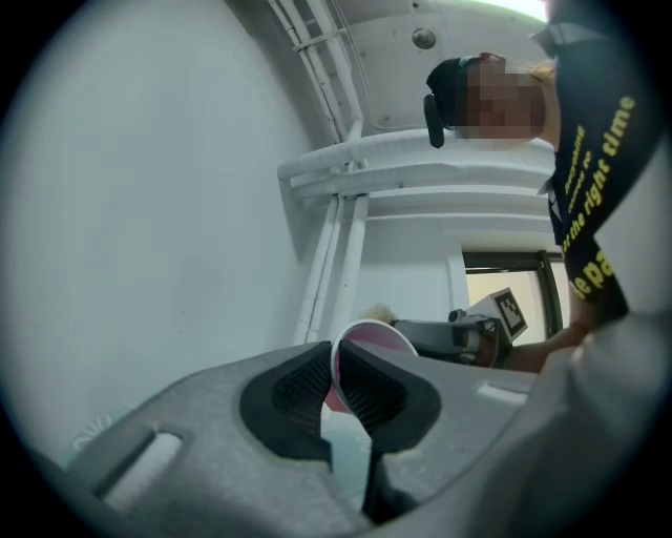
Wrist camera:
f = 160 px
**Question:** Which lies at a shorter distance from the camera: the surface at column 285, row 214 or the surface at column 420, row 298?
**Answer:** The surface at column 420, row 298.

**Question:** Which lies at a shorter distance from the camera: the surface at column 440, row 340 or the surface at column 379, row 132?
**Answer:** The surface at column 440, row 340.

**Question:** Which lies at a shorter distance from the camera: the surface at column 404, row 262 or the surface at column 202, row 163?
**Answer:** The surface at column 202, row 163.

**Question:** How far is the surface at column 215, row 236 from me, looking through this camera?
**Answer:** 62.3 cm.

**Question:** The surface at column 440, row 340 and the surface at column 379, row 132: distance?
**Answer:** 204.8 cm.

